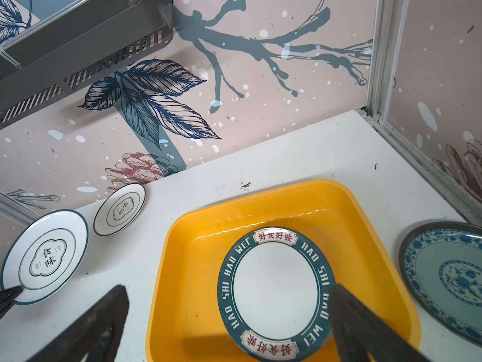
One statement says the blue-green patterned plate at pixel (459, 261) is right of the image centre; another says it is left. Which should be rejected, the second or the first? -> the second
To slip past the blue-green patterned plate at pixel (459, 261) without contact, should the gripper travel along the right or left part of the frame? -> left
